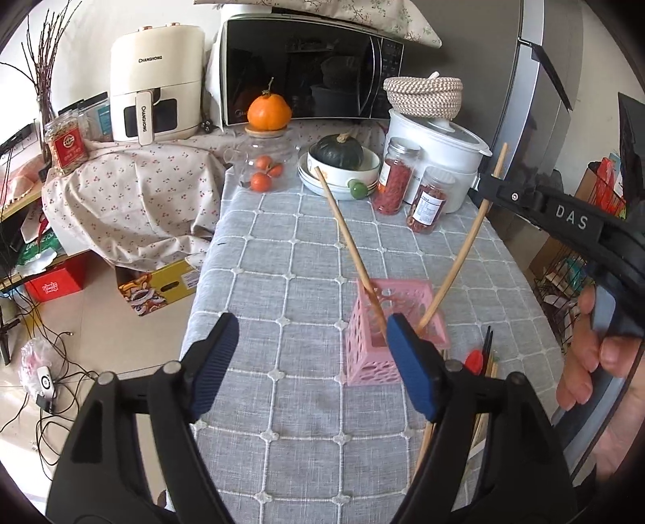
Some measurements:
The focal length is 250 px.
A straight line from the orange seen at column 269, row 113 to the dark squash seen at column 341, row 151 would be 15.2 centimetres long.
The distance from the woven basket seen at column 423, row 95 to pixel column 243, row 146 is 36.4 centimetres.
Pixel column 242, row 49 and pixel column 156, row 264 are 53.9 centimetres apart.
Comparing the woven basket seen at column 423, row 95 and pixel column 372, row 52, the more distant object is pixel column 372, row 52.
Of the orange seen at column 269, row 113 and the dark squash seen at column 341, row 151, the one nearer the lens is the orange.
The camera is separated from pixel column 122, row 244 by 46.9 centimetres.
